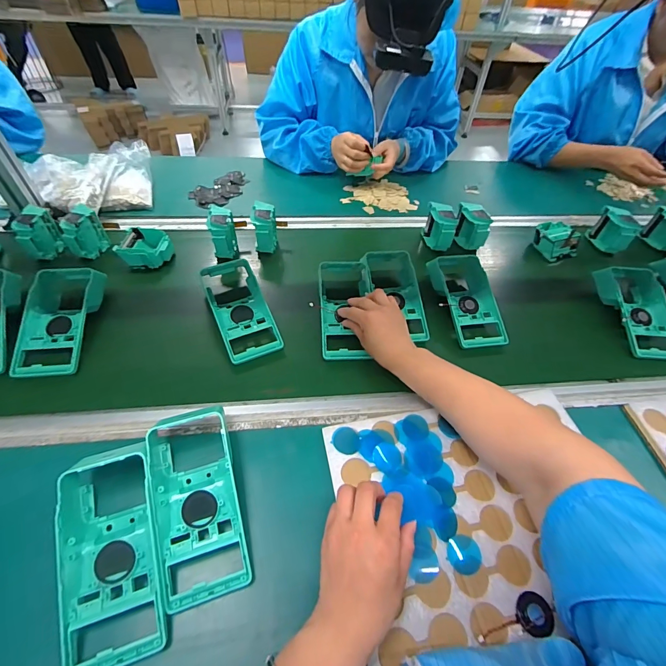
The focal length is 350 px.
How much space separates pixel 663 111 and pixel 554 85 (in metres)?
0.29

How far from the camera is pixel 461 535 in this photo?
374 millimetres

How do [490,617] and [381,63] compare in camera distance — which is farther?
[381,63]

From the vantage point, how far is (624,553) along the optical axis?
24.2 cm

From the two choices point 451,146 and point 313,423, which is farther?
point 451,146

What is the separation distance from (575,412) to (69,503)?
2.064 ft

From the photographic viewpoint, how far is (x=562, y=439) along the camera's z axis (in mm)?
330

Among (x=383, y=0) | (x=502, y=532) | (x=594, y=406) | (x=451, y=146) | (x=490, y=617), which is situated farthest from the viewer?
(x=451, y=146)

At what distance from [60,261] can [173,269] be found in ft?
0.76

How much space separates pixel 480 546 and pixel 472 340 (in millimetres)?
296

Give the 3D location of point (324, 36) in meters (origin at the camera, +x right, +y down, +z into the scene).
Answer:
(-0.019, -0.685, 0.812)

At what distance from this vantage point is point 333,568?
0.30 m

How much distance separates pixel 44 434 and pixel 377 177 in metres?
0.81

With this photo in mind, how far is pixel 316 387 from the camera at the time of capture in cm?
50.0

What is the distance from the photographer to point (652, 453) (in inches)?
18.10

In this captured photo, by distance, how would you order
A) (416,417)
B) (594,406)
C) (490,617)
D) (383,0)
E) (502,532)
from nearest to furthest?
(490,617)
(502,532)
(416,417)
(594,406)
(383,0)

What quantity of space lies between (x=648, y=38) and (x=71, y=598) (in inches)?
60.63

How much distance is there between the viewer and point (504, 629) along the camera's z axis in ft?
1.08

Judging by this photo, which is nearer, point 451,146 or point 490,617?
point 490,617

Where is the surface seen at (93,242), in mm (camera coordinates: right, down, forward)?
(-446, -168, 652)

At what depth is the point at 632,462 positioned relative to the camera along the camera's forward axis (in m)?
0.46

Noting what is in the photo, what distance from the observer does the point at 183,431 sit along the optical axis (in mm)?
441

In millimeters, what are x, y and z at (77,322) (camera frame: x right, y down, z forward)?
(-379, -15, 519)
